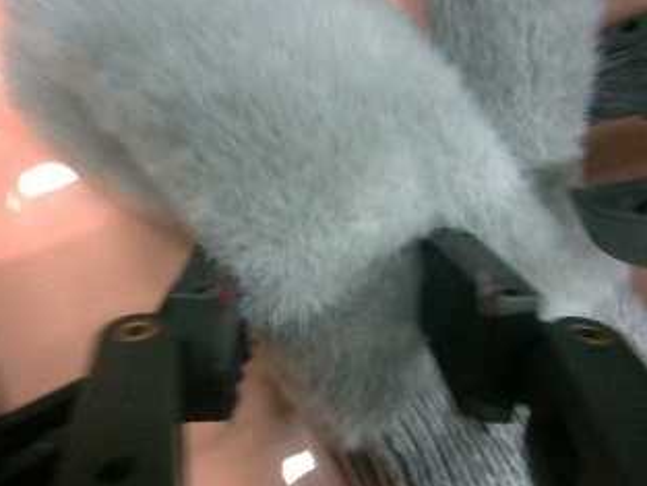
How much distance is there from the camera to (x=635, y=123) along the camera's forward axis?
20.3 centimetres

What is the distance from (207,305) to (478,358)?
0.04 m

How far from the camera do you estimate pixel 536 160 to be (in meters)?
0.10

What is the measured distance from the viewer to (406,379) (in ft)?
0.31

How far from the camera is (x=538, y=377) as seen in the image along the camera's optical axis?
66 mm

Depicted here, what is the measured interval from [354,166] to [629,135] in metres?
0.17

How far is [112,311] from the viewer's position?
0.13m

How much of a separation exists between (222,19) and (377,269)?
0.06 meters

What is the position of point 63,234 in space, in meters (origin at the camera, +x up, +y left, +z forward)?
(0.003, 0.079, 0.130)

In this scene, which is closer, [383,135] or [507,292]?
[507,292]

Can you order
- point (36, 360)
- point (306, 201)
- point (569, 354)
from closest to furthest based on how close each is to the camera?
point (569, 354) < point (306, 201) < point (36, 360)

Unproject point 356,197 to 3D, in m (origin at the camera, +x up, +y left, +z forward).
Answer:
(0.009, -0.006, 0.086)

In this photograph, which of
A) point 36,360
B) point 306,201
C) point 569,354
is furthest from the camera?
point 36,360

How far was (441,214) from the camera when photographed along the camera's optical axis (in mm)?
94

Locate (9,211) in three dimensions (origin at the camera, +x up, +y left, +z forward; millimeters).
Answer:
(9, 94, 127)

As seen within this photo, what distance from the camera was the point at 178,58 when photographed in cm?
7.8

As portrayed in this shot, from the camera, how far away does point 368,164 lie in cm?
8.7

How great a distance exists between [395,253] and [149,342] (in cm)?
5.0

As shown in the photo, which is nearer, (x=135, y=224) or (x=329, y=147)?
(x=329, y=147)

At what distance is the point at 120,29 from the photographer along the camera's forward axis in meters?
0.08

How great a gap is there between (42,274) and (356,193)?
0.10m

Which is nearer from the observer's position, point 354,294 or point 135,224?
point 354,294
